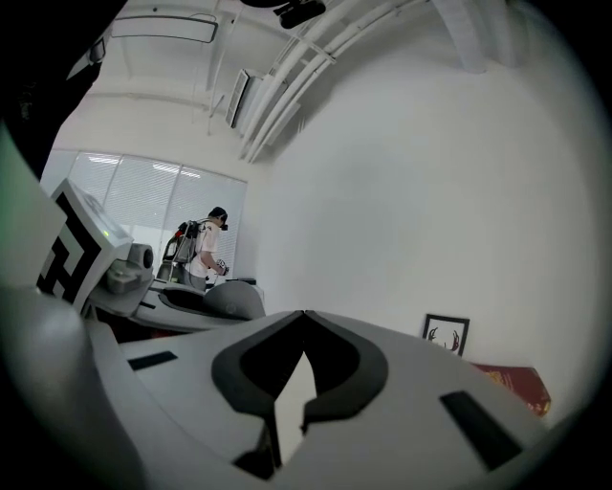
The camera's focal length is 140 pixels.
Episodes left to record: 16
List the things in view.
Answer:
Gripper, person with headset, black-and-white patterned block, framed picture, dark red object, window blinds, ceiling pipes, white wall
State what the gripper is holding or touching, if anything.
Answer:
The gripper doesn't appear to be holding anything.
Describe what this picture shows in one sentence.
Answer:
A fisheye view over a grey and black gripper shows a white-walled room with exposed ceiling pipes, a framed picture, and a person wearing a headset and a backpack-like rig near windows with blinds.
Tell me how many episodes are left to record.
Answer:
16 episodes
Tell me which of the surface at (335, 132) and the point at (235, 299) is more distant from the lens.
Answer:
the surface at (335, 132)
